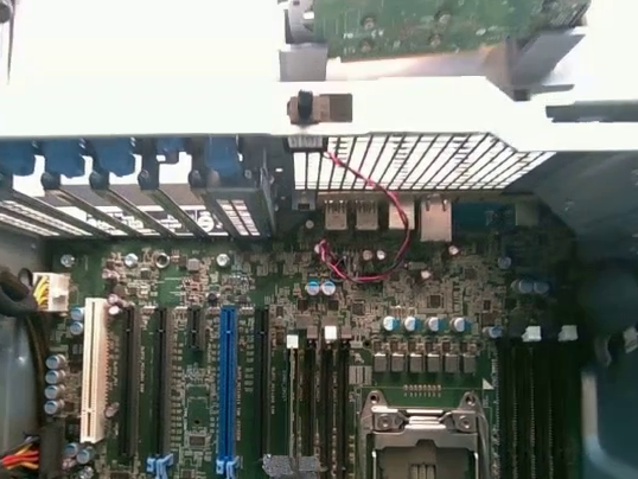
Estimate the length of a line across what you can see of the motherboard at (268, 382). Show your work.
True span ≈ 31.8 cm
Edges: (48, 382), (578, 382)
Apparent span = 578 - 48 = 530 px
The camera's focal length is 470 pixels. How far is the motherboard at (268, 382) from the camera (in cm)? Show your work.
Distance from the camera = focal length × true span / apparent span = 470 × 31.8 / 530 = 28.2 cm
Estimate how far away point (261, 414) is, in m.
0.274
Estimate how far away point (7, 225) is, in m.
0.254
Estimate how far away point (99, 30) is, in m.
0.328
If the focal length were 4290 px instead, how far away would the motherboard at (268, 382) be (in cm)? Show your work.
Distance from the camera = focal length × true span / apparent span = 4290 × 31.8 / 530 = 257.4 cm
